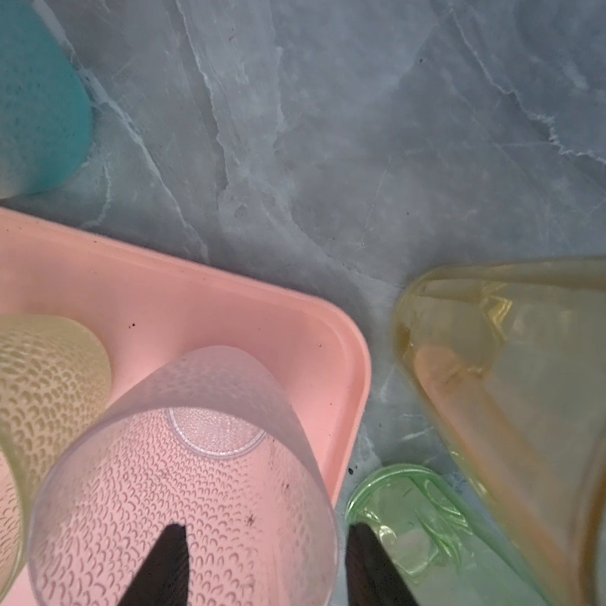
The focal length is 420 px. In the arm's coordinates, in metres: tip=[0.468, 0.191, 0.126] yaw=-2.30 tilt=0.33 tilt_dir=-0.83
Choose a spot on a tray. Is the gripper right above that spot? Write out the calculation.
Tray: at (161, 306)
Where the gripper would land: (270, 389)
Offset right in the image ≈ -0.051 m
Offset up in the image ≈ 0.038 m
Image right, in the arm's axes = (cos(yaw), sin(yaw)) = (cos(-2.30), sin(-2.30)) = (-0.666, -0.746)
Image up, in the arm's axes = (-sin(yaw), cos(yaw)) = (0.746, -0.666)
Move = offset right × image right + offset up × image up = -0.051 × (-0.666, -0.746) + 0.038 × (0.746, -0.666) = (0.062, 0.013) m
Goal = tip + move = (0.468, 0.191) + (0.062, 0.013) = (0.530, 0.204) m
Distance to move = √(0.062² + 0.013²) = 0.063 m
Lined up (within 0.02 m)? 0.063 ≥ 0.02, so no
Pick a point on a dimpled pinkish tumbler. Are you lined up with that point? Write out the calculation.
Dimpled pinkish tumbler: at (194, 454)
Where the gripper would land: (270, 389)
Offset right in the image ≈ -0.035 m
Offset up in the image ≈ -0.024 m
Image right, in the arm's axes = (cos(yaw), sin(yaw)) = (cos(-2.30), sin(-2.30)) = (-0.666, -0.746)
Image up, in the arm's axes = (-sin(yaw), cos(yaw)) = (0.746, -0.666)
Move = offset right × image right + offset up × image up = -0.035 × (-0.666, -0.746) + (-0.024) × (0.746, -0.666) = (0.005, 0.042) m
Goal = tip + move = (0.468, 0.191) + (0.005, 0.042) = (0.473, 0.233) m
Distance to move = √(0.005² + 0.042²) = 0.042 m
Lined up (within 0.02 m)? 0.042 ≥ 0.02, so no
